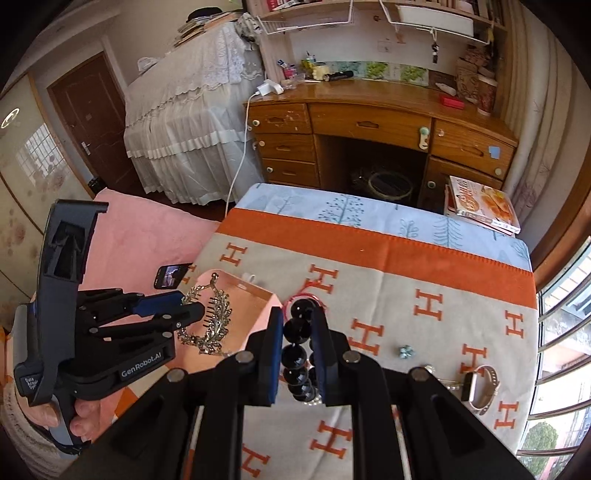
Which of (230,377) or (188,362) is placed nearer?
(230,377)

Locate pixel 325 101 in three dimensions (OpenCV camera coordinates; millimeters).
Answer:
(113, -596, 729)

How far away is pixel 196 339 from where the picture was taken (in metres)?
0.186

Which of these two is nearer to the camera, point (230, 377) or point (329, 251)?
point (230, 377)

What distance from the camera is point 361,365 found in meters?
0.072

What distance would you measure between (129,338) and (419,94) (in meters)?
1.139

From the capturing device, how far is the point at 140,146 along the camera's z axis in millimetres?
1427

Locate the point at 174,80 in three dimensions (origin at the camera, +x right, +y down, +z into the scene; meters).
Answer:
(-0.762, -1.092, 0.943)

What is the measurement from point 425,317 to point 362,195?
3.136 feet

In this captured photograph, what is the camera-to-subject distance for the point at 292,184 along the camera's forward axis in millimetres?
1216

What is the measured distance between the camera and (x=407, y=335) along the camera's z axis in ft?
0.891

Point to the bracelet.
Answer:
[295, 332]

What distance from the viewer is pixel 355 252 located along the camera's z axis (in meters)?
0.367

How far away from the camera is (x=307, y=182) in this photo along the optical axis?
3.780 feet

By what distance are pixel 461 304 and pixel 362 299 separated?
6.42 inches

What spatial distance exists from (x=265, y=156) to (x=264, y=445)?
1.205 m

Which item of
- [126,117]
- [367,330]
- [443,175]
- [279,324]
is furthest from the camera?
[126,117]

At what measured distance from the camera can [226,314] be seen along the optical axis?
18.5 cm
